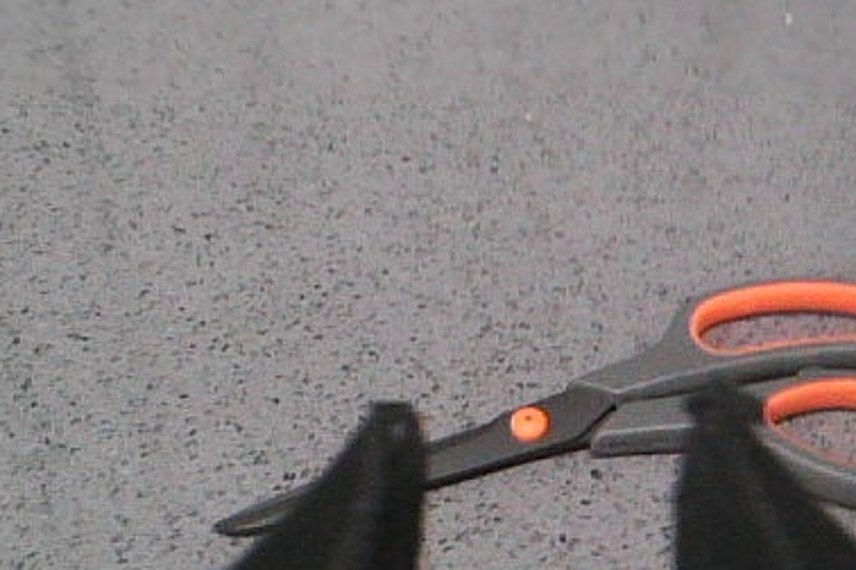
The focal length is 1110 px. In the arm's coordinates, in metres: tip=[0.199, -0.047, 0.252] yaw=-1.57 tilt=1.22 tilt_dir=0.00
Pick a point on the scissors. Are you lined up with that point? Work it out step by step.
Scissors: at (623, 406)
Where the gripper would land if it went straight down: below the image
Offset right in the image ≈ 0.025 m
Offset up in the image ≈ 0.122 m
Image right, in the arm's axes = (cos(yaw), sin(yaw)) = (cos(-1.57), sin(-1.57)) = (0.001, -1.000)
Image up, in the arm's axes = (-sin(yaw), cos(yaw)) = (1.000, 0.001)
Move = offset right × image right + offset up × image up = 0.025 × (0.001, -1.000) + 0.122 × (1.000, 0.001) = (0.122, -0.025) m
New position = tip + move = (0.199, -0.047) + (0.122, -0.025) = (0.321, -0.072) m
Distance to move = √(0.122² + (-0.025)²) = 0.125 m
Lined up (within 0.02 m)? 0.125 ≥ 0.02, so no
